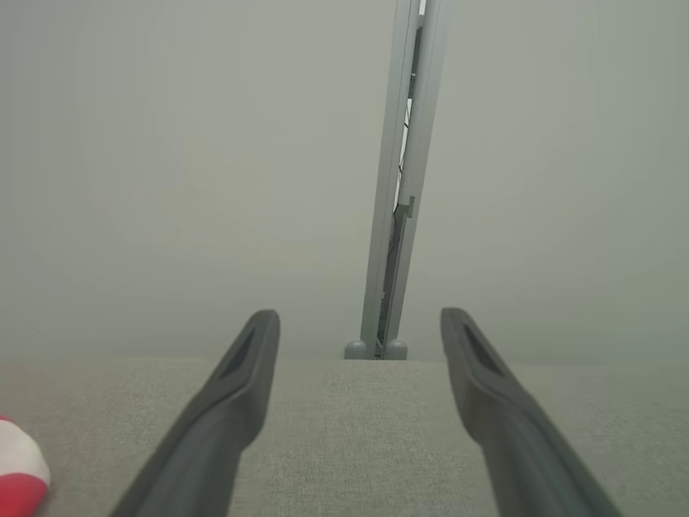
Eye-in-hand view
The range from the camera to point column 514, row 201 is 66 cm.
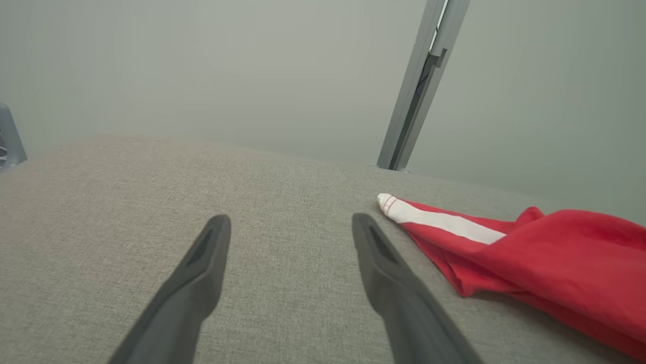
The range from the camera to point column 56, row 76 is 64 cm.
